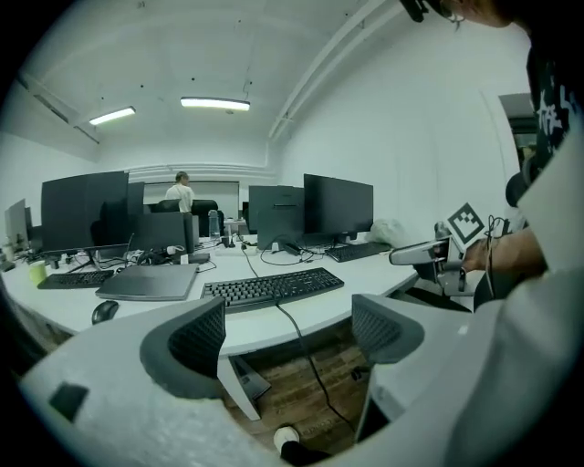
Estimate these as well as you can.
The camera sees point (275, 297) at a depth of 35.2cm.
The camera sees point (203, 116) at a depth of 221.1cm.
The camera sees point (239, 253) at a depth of 74.0cm.
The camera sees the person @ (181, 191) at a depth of 177.1cm.
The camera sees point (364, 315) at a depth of 6.9cm.
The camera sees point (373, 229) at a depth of 94.7cm.
